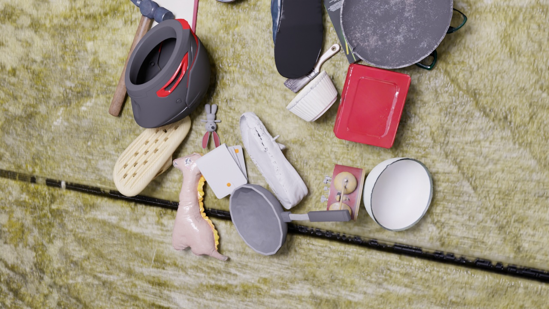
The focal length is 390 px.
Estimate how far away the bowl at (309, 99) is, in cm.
85.4
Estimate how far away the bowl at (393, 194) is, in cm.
81.9
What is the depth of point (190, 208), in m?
0.980
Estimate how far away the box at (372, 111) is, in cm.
81.3
